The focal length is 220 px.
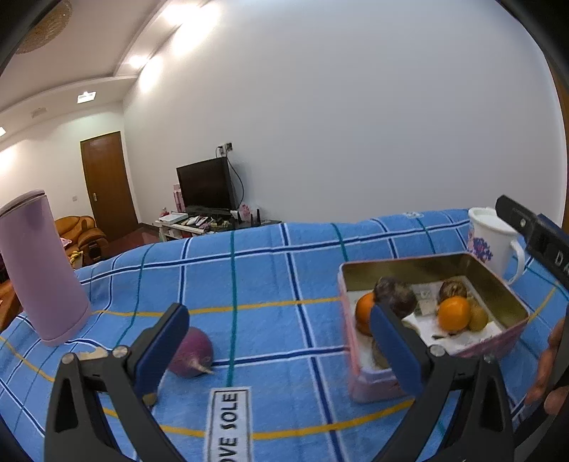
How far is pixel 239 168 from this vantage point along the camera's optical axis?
1693 millimetres

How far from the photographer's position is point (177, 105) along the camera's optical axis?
186.8 centimetres

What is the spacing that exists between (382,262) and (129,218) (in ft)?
15.041

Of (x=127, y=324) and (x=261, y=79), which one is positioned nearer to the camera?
(x=127, y=324)

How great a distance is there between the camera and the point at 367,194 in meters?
1.185

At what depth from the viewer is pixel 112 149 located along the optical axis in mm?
2983

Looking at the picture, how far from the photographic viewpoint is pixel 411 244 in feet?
0.950

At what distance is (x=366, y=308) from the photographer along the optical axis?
192 millimetres

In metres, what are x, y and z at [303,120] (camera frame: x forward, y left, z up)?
(1.224, -0.161, 0.785)

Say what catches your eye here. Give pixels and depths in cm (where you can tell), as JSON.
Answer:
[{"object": "small yellow-green fruit", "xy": [478, 319]}, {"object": "tall lilac tumbler", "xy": [39, 269]}, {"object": "purple round fruit", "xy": [194, 351], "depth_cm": 16.1}, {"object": "pink tin box", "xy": [498, 280]}]

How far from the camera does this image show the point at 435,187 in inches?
36.15

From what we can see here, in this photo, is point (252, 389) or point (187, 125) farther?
point (187, 125)

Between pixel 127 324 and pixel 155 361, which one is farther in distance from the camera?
pixel 127 324

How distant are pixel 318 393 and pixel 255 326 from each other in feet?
0.351

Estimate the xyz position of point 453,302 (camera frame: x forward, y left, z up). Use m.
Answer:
(0.165, -0.181, -0.062)

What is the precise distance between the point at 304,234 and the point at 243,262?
0.317 ft

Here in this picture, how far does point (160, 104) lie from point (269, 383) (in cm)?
305.9

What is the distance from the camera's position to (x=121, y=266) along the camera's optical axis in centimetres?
30.4
